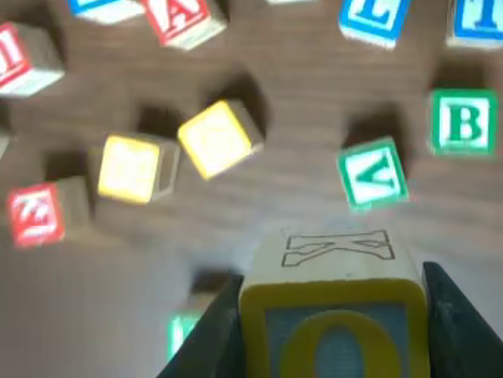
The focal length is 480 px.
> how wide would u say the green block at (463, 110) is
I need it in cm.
3.1 cm
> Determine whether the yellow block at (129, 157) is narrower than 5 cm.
Yes
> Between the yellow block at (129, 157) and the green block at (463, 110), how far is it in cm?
17.3 cm
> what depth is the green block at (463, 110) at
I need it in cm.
23.0 cm
